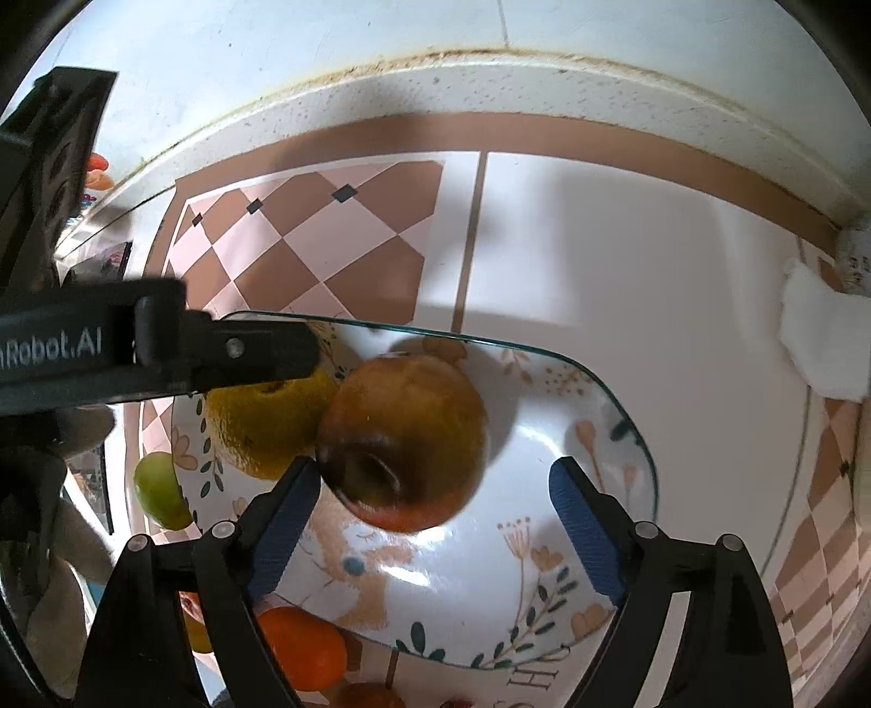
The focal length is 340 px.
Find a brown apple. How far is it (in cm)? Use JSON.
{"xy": [403, 441], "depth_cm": 9.5}
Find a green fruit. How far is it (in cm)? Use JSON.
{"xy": [158, 493], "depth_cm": 16.0}
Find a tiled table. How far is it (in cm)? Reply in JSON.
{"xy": [626, 262], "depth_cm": 14.0}
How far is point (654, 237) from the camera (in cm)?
13.7
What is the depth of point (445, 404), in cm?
10.1
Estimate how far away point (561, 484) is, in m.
0.102
